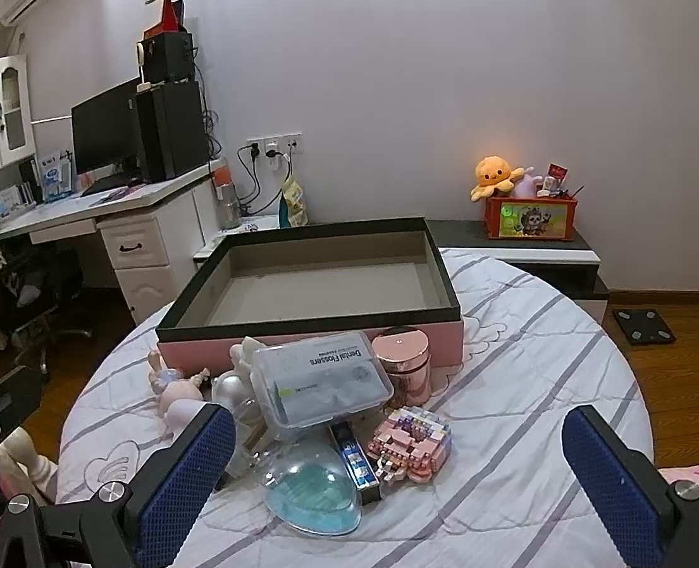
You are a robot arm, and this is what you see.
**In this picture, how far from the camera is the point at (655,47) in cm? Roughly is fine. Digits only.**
100

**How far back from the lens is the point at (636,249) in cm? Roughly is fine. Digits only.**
142

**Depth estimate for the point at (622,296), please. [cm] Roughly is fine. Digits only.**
152

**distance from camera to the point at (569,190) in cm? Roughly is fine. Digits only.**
139

